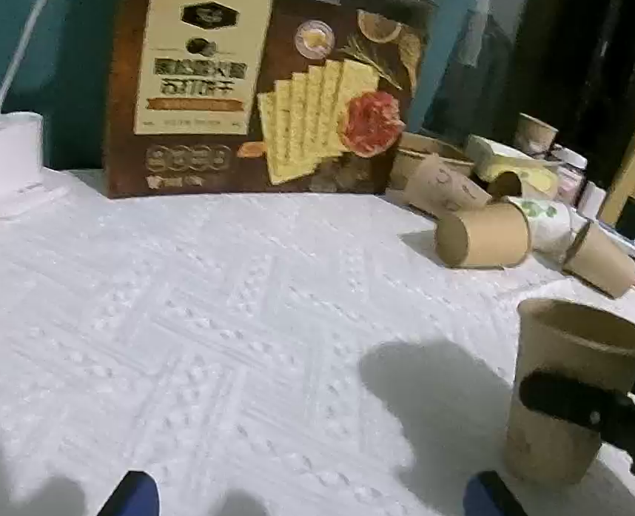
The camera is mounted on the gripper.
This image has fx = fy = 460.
Judge whether the white cloth at (204,368) lies more than 20 in away from the camera. Yes or no?
no
Need depth of point (583,398) from the camera.
approximately 7 in
Could you estimate how far point (599,81) is from the camera?
approximately 41 in
